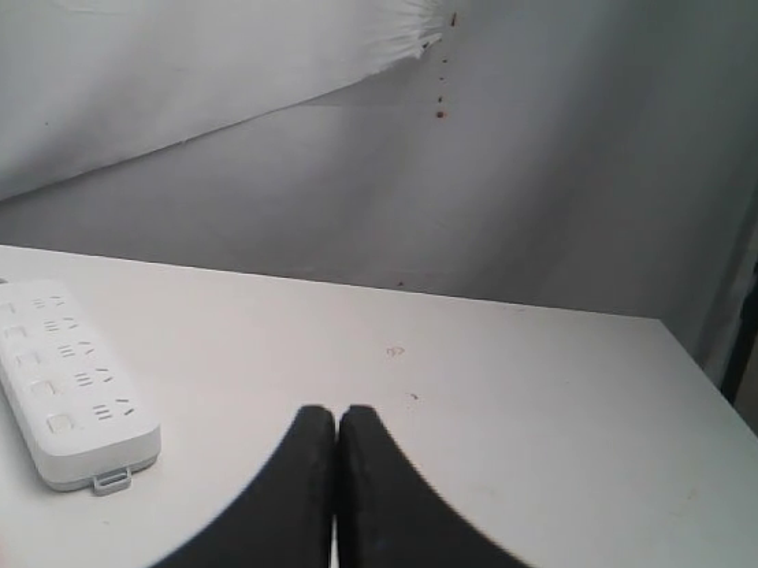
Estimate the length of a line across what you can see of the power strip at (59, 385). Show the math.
Physical size ≈ 7.5 cm
Opposite edges: (11, 406), (118, 361)
Size in the image = √((118 - 11)² + (406 - 361)²) = 116 px
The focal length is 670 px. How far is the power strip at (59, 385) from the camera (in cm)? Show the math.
Distance from the camera = focal length · physical size / size in the image = 670 · 7.5 / 116 = 43.3 cm
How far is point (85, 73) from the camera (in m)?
0.88
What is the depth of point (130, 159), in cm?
94.3
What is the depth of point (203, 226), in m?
0.99
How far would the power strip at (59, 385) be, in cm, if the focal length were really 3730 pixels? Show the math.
Distance from the camera = focal length · physical size / size in the image = 3730 · 7.5 / 116 = 241.2 cm
